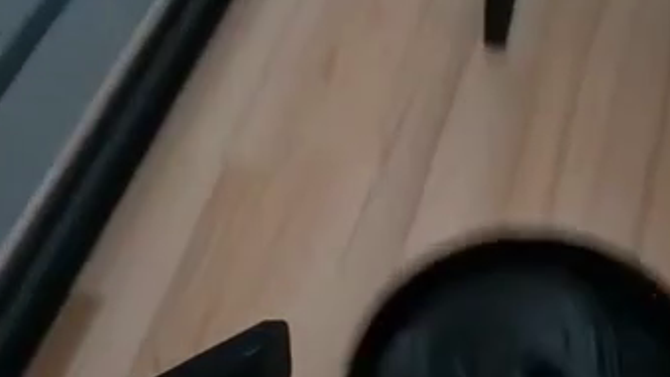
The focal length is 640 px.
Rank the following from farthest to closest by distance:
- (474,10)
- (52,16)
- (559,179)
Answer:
(52,16), (474,10), (559,179)

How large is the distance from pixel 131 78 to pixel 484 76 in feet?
0.536

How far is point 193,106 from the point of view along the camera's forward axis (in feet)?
1.071

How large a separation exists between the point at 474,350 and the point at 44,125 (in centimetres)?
153.9

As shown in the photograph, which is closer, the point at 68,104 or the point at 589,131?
the point at 589,131

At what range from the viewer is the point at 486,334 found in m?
0.091

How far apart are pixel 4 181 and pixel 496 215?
1375mm

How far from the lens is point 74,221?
0.291 meters

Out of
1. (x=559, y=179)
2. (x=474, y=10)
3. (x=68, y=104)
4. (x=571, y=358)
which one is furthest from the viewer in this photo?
(x=68, y=104)

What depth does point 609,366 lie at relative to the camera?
3.35 inches

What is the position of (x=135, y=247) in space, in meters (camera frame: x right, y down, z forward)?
(-0.084, 0.026, 0.292)

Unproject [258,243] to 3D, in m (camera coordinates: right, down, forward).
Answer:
(-0.031, 0.024, 0.282)

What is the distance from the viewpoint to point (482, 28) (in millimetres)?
319

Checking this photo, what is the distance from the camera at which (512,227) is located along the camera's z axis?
26.4cm

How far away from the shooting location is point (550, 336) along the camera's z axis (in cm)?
8.9

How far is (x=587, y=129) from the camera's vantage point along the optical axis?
0.917 ft

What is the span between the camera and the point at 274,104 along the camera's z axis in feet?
1.045

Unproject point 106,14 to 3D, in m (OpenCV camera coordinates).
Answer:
(-0.519, -0.397, 1.627)

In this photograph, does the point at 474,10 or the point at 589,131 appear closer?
the point at 589,131

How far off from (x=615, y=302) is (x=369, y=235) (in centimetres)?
18.7

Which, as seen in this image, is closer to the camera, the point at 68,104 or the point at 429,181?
the point at 429,181

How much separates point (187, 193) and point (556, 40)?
0.188 meters

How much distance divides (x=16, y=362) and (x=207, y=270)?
8.0cm
